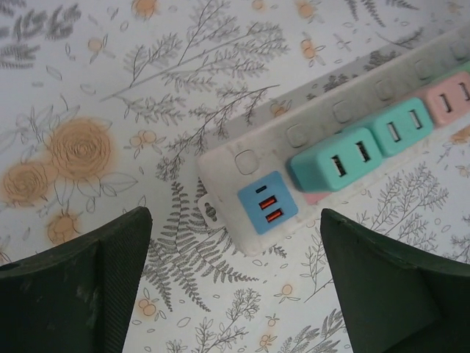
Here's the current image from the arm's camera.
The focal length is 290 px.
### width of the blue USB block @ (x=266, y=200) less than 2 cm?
no

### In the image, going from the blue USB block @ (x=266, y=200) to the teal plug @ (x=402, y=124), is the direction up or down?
up

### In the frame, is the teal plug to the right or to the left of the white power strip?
right

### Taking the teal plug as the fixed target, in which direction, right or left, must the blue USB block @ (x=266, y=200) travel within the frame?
right

